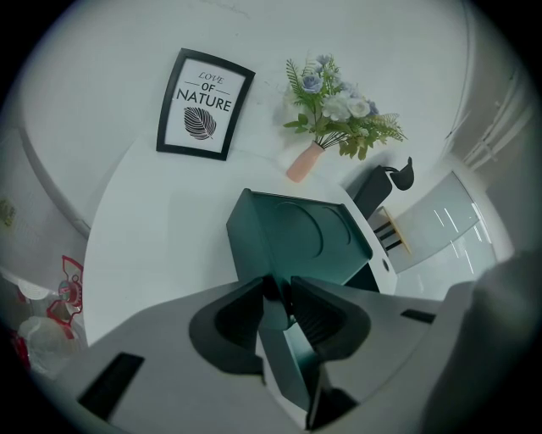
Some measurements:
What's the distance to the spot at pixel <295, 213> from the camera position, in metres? Maybe 0.175 metres.
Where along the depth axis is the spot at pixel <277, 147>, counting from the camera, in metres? I'd estimate 0.369 metres.
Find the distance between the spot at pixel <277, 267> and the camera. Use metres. Around 0.114 metres.
